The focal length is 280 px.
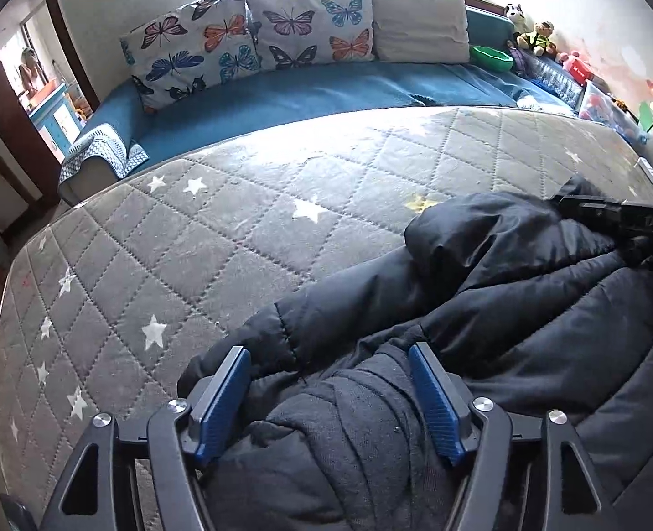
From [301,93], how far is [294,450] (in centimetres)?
130.4

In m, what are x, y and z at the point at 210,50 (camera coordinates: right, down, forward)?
(-0.594, -1.111, 1.028)

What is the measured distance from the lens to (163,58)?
3.117ft

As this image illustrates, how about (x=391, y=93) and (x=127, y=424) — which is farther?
(x=391, y=93)

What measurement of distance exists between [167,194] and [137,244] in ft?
0.198

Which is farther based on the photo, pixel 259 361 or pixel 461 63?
pixel 461 63

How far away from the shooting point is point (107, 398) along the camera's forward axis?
14.6 cm

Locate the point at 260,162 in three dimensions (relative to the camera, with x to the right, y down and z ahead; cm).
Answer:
(-6.3, -9.8, 24.8)

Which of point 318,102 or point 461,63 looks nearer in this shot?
point 318,102

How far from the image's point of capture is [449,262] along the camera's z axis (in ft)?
0.498

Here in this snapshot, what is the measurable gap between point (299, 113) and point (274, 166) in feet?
2.942

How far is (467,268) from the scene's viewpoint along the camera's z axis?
0.147 m

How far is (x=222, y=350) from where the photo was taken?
0.466ft

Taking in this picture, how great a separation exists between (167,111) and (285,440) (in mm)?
1572

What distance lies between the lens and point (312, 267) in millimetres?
191

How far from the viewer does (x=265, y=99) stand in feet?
3.508

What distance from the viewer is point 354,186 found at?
226 millimetres
